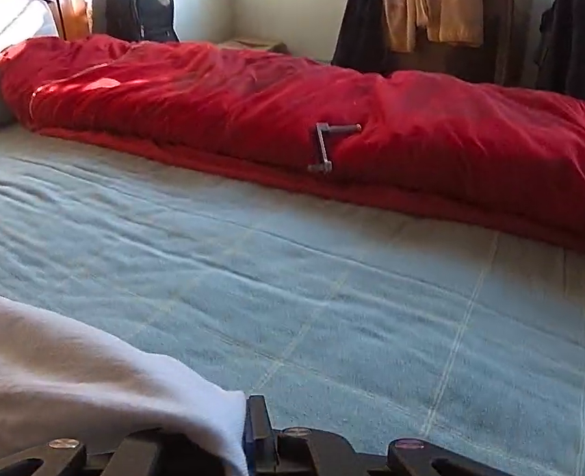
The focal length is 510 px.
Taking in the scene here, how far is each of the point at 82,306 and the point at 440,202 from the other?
0.540 meters

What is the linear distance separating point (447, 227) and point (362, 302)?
0.233 m

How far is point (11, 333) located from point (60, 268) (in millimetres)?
557

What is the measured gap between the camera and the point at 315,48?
8.299 ft

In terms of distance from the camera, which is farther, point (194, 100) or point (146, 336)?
point (194, 100)

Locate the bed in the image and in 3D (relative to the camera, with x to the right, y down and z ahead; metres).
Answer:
(323,285), at (0.038, 0.057, 0.616)

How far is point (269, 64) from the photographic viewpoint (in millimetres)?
1164

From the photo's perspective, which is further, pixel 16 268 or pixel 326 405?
pixel 16 268

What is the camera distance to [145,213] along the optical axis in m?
0.783

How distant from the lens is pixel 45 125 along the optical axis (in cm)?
116.1

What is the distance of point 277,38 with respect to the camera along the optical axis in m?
2.606

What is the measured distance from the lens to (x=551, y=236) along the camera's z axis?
2.318ft

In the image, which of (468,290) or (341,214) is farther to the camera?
(341,214)

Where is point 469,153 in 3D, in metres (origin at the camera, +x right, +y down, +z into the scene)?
(0.265, -0.130, 0.728)

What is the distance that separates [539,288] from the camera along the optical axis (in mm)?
613

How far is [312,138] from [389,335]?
1.448ft

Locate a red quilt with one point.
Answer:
(392, 142)

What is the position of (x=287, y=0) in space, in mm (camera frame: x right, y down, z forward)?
(0, -1253, 2486)

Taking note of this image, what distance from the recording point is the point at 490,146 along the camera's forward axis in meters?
0.722
